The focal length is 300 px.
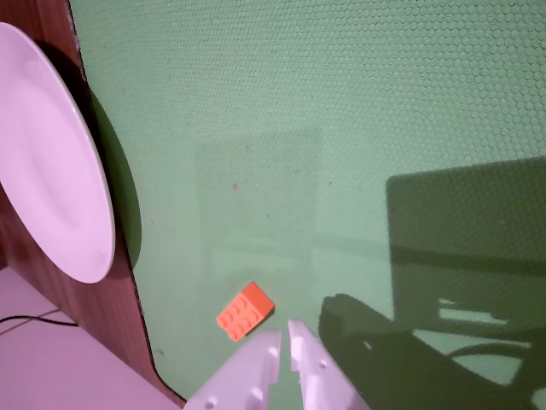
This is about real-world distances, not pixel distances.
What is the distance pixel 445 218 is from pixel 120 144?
0.577ft

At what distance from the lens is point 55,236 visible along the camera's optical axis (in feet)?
0.91

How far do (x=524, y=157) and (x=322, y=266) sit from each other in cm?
7.3

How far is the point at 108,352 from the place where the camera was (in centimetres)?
38.6

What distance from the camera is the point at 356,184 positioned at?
0.342 ft

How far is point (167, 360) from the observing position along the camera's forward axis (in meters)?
0.26

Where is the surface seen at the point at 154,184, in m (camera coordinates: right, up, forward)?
(-0.057, 0.024, 0.178)

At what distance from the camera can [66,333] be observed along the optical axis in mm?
427

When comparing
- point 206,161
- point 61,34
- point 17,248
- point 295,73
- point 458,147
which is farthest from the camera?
point 17,248

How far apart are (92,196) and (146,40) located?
121 millimetres

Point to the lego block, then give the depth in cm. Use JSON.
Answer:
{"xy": [245, 311], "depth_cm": 15.2}

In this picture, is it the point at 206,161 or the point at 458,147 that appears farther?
the point at 206,161

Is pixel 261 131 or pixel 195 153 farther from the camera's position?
pixel 195 153

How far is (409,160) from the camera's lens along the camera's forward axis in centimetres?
9.2

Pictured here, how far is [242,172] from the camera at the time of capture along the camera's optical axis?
13.4cm

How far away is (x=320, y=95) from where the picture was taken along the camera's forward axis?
101 millimetres

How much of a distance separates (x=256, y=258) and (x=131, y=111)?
4.27 inches

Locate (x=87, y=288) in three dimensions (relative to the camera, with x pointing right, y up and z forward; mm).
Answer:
(-179, -71, 328)
